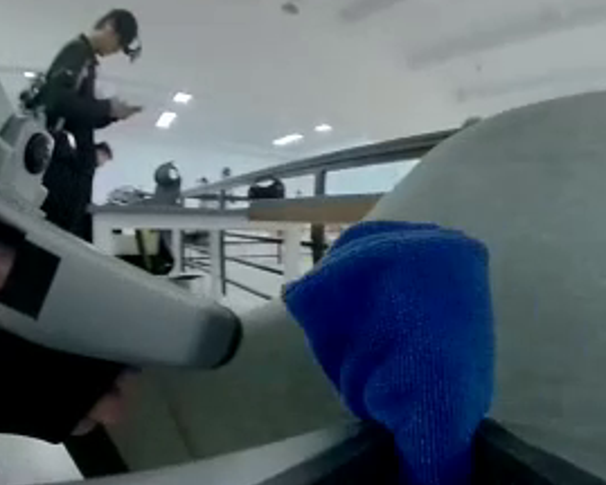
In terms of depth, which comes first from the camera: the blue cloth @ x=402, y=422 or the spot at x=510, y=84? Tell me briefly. The blue cloth @ x=402, y=422, by the look of it.
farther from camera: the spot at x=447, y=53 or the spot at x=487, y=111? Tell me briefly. Farther: the spot at x=487, y=111
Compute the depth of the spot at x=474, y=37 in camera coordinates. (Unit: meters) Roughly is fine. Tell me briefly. Depth: 4.1m.
